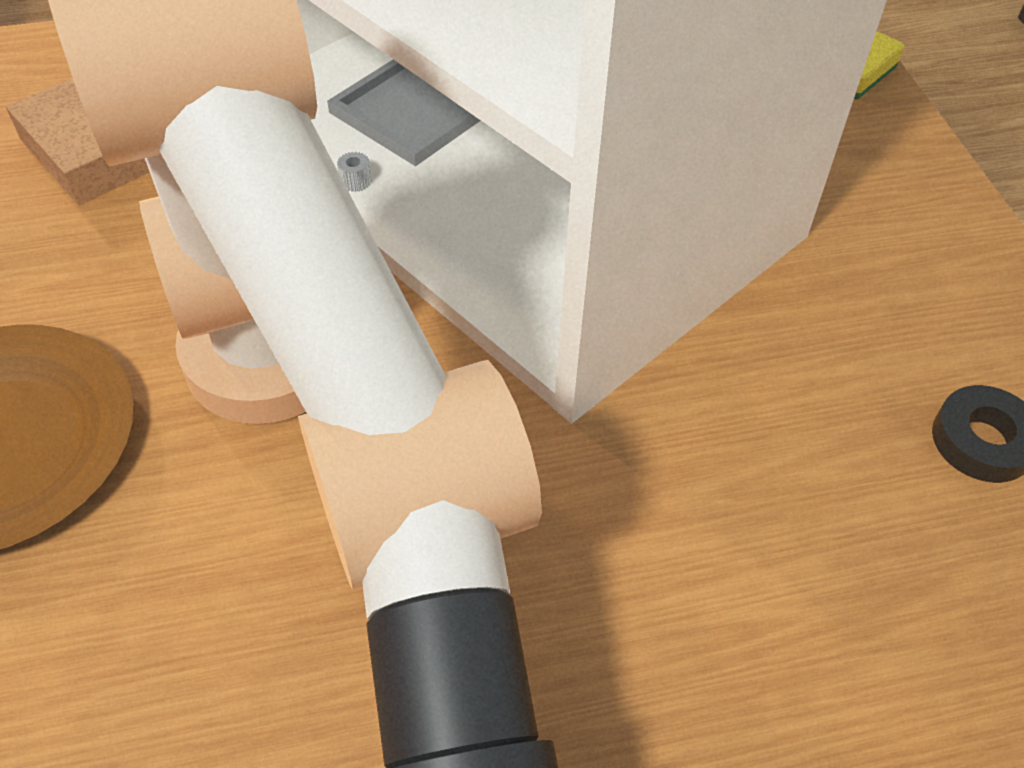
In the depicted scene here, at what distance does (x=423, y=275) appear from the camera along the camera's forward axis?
78.8 centimetres

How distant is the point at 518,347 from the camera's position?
746mm

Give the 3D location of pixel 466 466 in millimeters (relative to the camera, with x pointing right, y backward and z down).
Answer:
(-22, -485, 39)

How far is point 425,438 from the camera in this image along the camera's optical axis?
0.485m

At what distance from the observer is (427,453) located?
48.4 centimetres

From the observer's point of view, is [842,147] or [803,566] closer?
[803,566]

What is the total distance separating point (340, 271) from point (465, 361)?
292 millimetres

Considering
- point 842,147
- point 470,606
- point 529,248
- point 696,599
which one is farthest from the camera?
point 842,147

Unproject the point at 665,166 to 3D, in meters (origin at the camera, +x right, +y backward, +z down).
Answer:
(0.089, -0.594, -0.126)

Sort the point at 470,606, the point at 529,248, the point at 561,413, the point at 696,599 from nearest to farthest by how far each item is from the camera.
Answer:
the point at 470,606, the point at 696,599, the point at 561,413, the point at 529,248

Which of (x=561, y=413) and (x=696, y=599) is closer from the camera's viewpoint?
(x=696, y=599)

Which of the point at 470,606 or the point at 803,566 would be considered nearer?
the point at 470,606

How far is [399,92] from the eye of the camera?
3.019ft

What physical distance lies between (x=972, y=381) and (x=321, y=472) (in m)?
0.513

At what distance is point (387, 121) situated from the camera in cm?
89.5

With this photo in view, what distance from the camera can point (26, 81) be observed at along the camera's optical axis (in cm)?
95.6

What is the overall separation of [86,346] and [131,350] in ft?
0.106

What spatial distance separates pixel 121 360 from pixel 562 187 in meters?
0.372

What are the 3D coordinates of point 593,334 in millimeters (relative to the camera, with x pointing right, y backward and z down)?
(53, -663, -32)

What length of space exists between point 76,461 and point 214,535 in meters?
0.113

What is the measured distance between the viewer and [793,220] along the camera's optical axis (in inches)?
31.44

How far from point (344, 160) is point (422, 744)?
1.729 ft

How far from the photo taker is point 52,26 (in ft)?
3.314
